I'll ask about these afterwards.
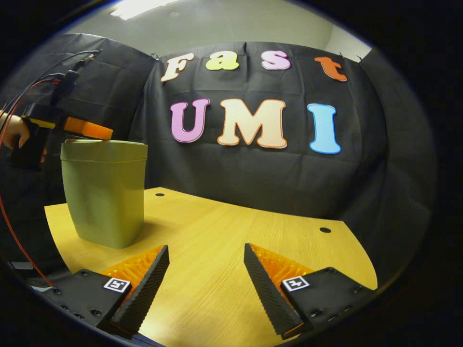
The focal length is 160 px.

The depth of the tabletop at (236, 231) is 18 inches.
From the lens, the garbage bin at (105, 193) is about 9 inches away.
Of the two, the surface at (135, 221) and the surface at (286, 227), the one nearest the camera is the surface at (135, 221).
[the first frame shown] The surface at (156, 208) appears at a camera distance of 23 inches.
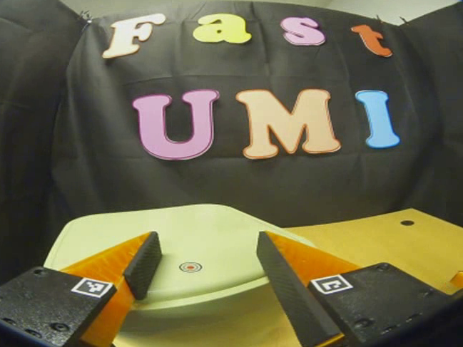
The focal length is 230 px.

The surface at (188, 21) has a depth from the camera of 29 inches.
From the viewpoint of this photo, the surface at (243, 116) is 30 inches away.
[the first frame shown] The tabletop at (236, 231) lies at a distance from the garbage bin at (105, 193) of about 15 inches.
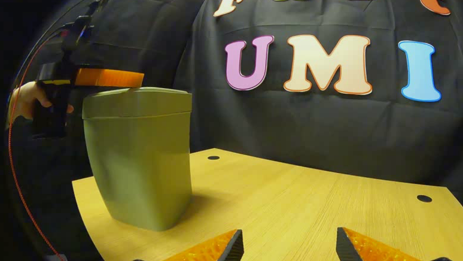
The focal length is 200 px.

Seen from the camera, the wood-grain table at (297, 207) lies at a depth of 15 inches.
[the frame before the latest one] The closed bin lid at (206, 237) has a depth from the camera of 8 inches.
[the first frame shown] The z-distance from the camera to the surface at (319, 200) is 26 inches.
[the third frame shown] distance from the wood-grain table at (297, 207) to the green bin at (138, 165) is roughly 14 inches
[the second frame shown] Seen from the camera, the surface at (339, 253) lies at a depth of 23 inches.
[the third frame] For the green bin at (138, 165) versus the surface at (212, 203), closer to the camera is the green bin at (138, 165).
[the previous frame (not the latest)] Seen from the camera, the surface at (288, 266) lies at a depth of 4 inches.
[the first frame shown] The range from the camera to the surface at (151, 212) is 21 inches.
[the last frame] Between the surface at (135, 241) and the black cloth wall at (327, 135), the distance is 28 inches.
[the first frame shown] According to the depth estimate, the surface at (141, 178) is 14 inches from the camera.
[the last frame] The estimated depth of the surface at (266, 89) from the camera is 33 inches.
